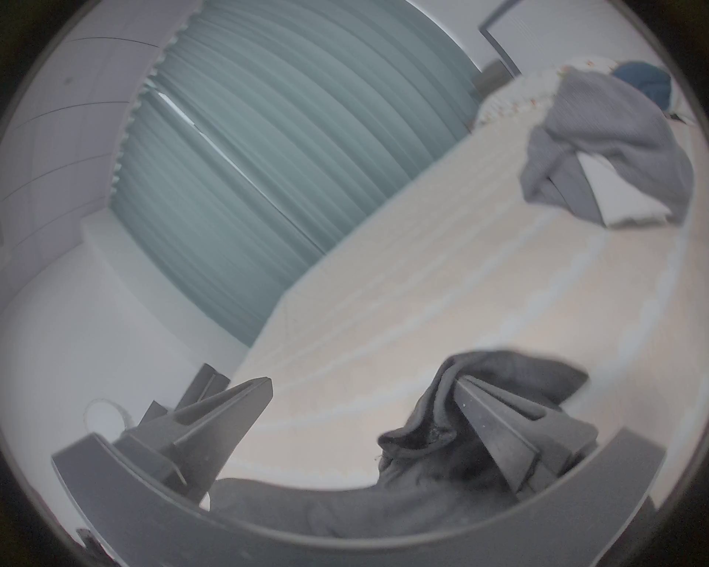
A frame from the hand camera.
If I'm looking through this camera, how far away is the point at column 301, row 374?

32.4 cm.

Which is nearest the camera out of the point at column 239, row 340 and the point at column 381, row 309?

The point at column 381, row 309.

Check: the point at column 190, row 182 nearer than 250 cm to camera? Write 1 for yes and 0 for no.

1

